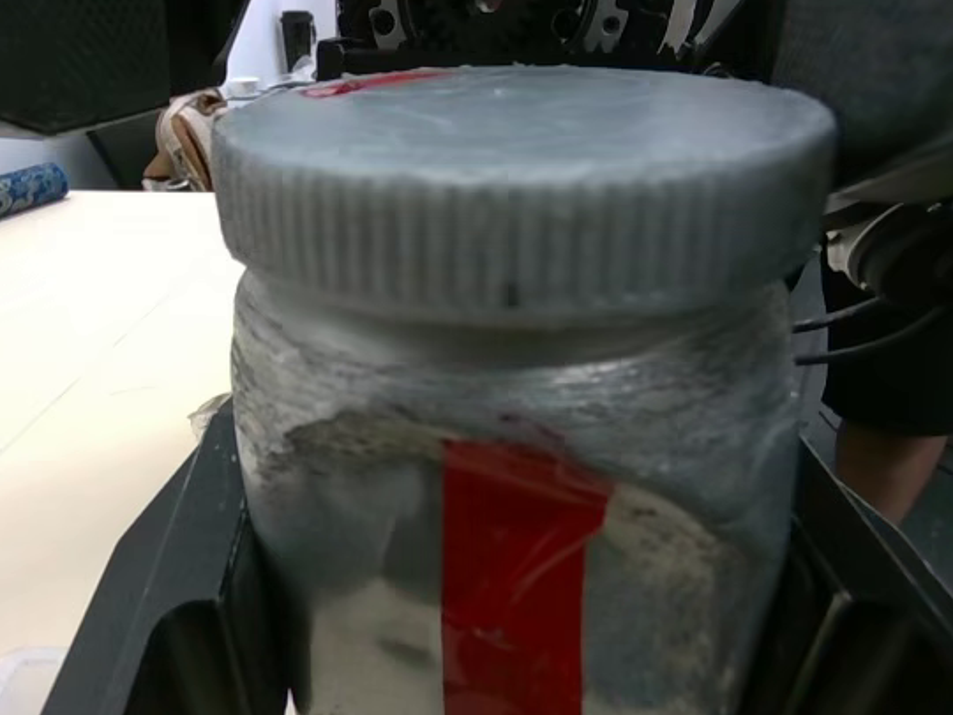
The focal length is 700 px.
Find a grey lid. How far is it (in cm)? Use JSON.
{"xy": [514, 193], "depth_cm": 4.9}
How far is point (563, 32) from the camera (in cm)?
12.0
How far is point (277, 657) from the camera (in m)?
0.070
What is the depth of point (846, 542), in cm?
6.2
